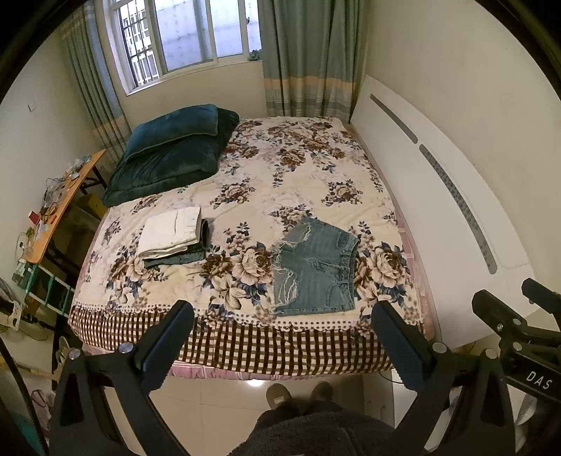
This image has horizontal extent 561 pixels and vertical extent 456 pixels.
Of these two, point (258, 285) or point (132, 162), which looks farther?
point (132, 162)

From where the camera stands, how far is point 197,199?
1.11 meters

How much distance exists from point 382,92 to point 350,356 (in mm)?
1552

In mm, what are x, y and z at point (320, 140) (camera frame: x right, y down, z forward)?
(275, -688, 1384)

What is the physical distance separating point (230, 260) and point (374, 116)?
4.468 feet

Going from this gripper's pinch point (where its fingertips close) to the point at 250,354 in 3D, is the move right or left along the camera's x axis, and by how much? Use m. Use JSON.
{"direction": "left", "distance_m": 0.107}

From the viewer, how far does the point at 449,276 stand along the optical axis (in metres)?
0.68

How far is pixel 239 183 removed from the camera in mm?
1158

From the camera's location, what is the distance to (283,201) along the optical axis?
1.07 m

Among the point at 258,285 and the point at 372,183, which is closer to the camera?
the point at 258,285

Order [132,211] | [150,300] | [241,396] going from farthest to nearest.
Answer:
[132,211] → [241,396] → [150,300]

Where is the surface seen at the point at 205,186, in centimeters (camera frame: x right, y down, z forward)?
(-43.4, -29.6, 115.9)

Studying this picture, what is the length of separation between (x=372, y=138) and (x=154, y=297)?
162.7 centimetres

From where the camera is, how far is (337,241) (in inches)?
35.90

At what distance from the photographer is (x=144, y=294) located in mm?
788

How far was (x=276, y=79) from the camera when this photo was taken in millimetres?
1423

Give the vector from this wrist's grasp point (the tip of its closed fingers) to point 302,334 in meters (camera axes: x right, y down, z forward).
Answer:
(0.073, 0.298, 0.566)

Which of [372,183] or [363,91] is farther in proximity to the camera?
[363,91]

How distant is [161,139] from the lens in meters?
1.12

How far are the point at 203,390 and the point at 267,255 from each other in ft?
2.87

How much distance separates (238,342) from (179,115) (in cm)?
140.0

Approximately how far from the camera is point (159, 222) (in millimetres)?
858

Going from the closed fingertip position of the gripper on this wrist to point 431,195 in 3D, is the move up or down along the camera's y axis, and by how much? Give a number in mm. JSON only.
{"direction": "up", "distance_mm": 235}

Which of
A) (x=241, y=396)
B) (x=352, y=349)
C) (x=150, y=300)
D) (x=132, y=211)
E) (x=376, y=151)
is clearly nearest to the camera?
(x=352, y=349)

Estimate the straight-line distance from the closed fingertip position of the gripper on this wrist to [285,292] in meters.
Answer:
0.69

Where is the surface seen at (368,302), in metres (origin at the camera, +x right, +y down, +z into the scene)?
(0.334, 0.245, 0.757)

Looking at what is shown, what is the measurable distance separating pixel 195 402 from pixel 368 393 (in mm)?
959
